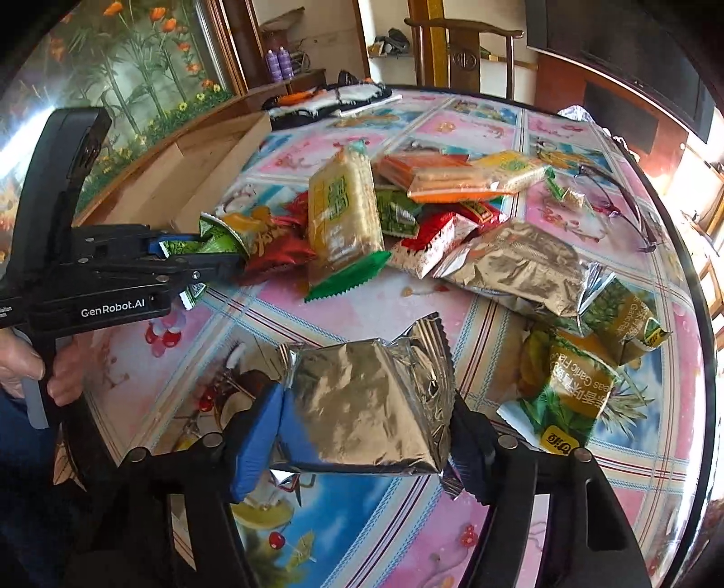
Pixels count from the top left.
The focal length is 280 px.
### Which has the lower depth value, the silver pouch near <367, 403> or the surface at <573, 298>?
It looks like the silver pouch near <367, 403> is nearer.

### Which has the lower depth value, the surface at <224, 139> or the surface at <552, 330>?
It looks like the surface at <552, 330> is nearer.

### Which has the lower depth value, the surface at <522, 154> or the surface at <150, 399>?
It looks like the surface at <150, 399> is nearer.

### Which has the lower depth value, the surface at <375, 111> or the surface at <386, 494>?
It looks like the surface at <386, 494> is nearer.

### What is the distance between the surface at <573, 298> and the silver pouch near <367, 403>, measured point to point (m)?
~0.123 meters

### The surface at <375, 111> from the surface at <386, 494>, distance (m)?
My estimate is 0.519 meters.

